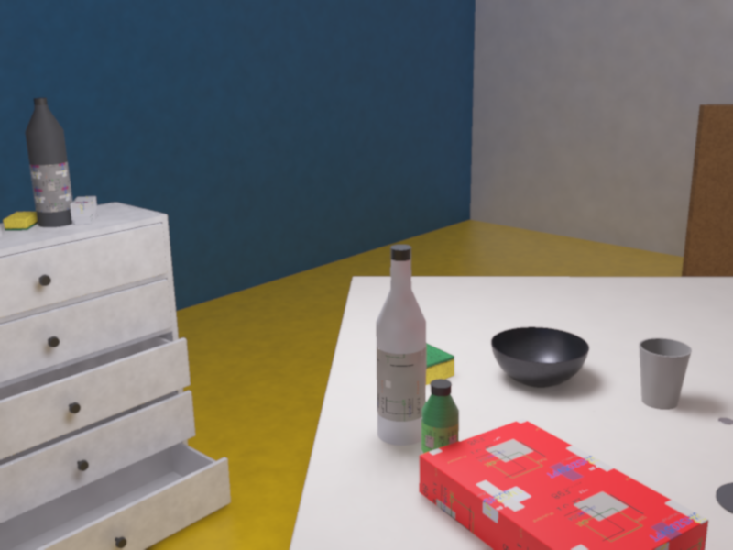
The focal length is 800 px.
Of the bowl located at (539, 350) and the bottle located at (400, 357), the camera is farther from the bowl.
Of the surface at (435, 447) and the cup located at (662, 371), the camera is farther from the cup located at (662, 371).
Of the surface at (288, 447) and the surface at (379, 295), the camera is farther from the surface at (288, 447).
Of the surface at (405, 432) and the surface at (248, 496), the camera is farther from the surface at (248, 496).
